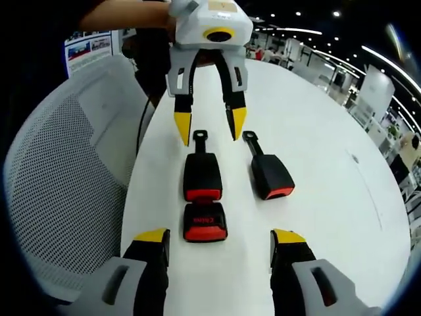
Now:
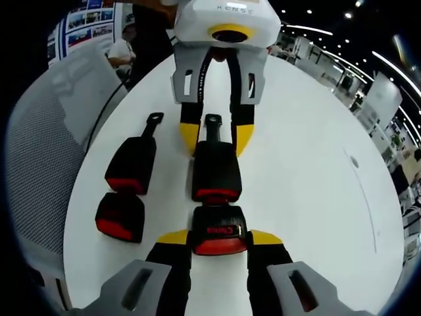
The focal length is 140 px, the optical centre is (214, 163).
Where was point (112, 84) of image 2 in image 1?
[140, 100]
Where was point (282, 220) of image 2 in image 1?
[312, 205]
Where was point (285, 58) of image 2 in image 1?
[278, 62]
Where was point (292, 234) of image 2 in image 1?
[320, 214]
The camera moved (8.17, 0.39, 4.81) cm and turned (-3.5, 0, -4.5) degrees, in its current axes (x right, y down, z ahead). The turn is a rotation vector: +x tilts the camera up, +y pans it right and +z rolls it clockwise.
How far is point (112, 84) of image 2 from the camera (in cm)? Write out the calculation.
Same point in image 1: (140, 100)
Lens distortion: too large to triangulate
Depth: about 23.6 cm
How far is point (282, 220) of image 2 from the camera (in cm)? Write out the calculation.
Same point in image 1: (312, 205)
Lens distortion: too large to triangulate
Depth: about 14.9 cm
